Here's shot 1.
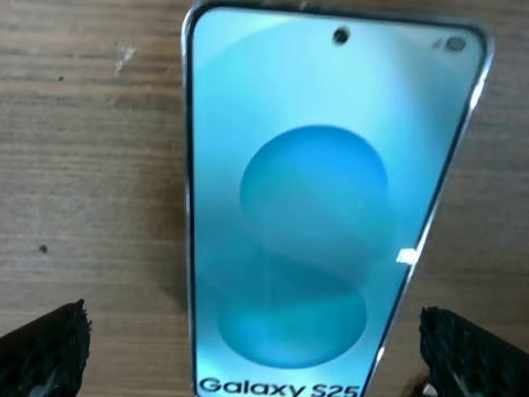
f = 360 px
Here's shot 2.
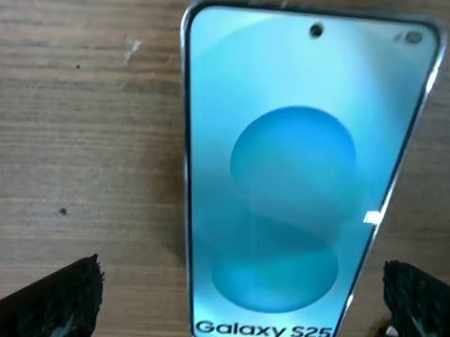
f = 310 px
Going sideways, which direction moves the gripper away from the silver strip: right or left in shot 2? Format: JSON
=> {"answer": "left"}
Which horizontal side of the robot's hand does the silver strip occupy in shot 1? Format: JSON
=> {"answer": "right"}
